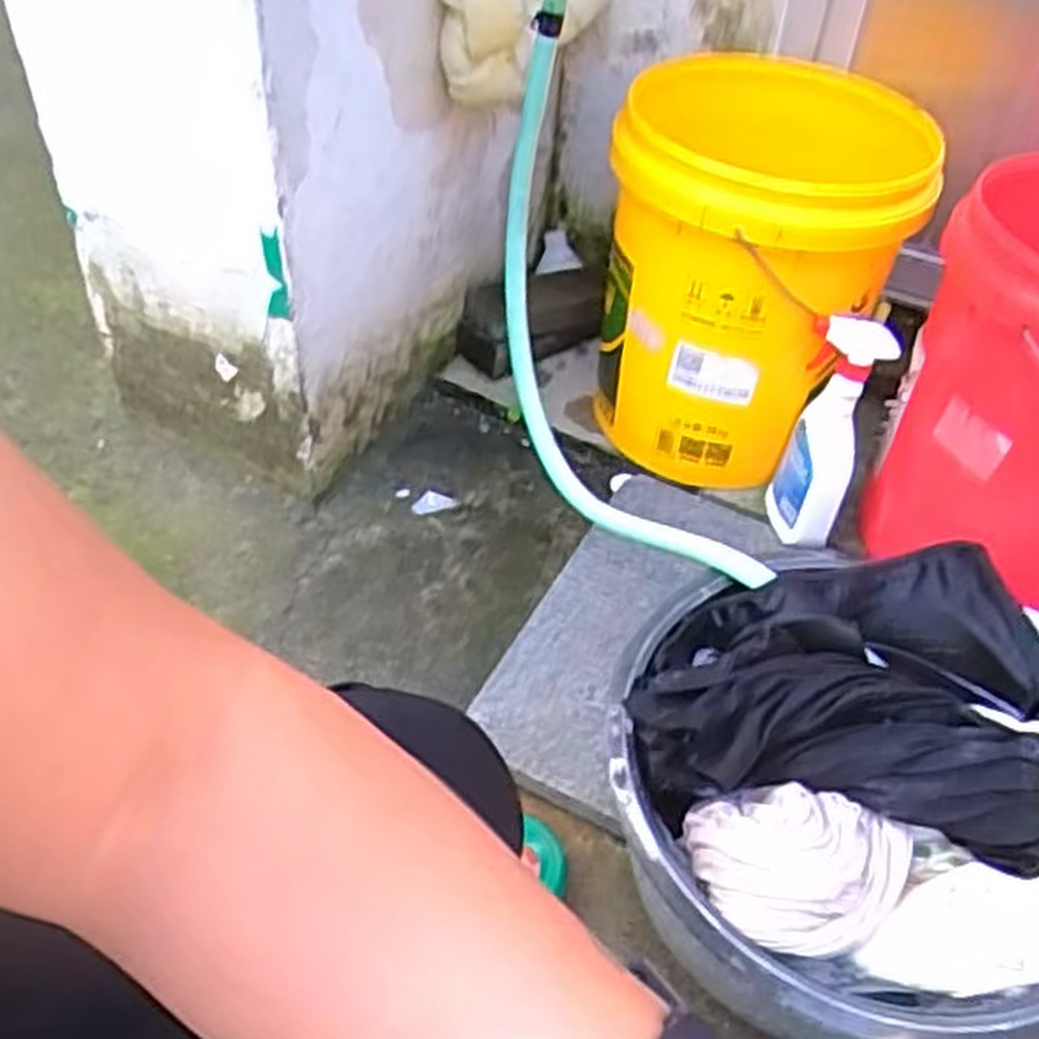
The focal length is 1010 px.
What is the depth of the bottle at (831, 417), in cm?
102.2
